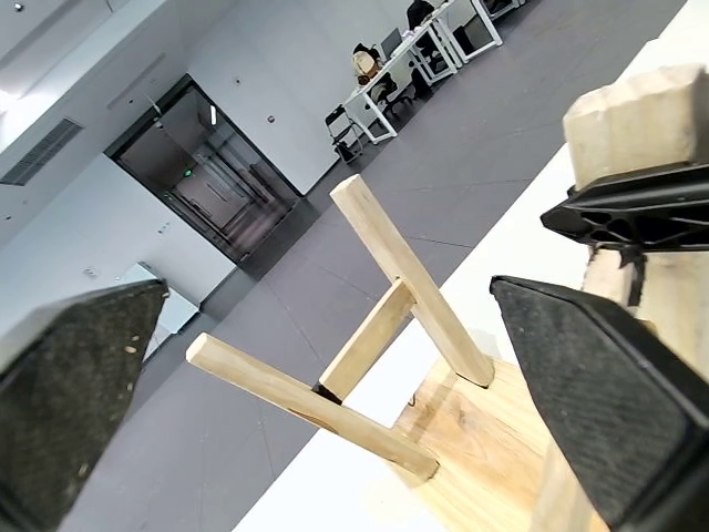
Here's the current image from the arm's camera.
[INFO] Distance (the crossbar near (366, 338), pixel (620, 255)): 18.5 cm
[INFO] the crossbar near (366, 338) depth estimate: 28.5 cm
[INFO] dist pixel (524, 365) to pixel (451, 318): 24.3 cm
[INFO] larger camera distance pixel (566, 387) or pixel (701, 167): Pixel (701, 167)
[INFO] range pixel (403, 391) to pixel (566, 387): 38.4 cm
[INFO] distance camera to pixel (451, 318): 31.8 cm
